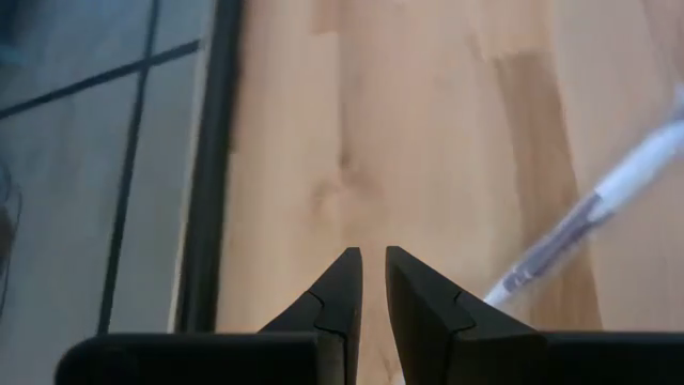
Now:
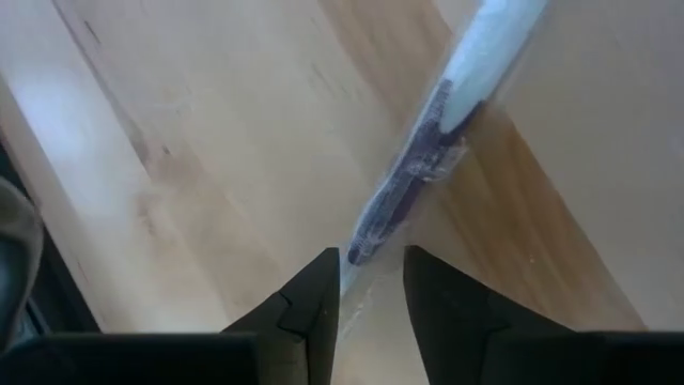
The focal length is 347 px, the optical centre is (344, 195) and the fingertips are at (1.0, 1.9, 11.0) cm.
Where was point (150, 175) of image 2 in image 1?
[341, 176]
